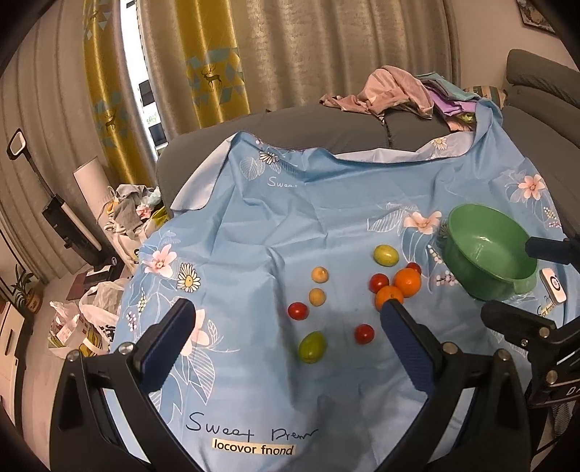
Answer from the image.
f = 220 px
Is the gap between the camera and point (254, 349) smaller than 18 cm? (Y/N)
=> N.
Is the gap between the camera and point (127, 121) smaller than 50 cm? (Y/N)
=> N.
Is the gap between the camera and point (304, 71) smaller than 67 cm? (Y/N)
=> N.
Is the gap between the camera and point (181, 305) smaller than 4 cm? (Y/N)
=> N.
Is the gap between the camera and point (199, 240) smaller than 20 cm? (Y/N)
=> N.
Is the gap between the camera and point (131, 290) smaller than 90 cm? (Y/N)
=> Y.
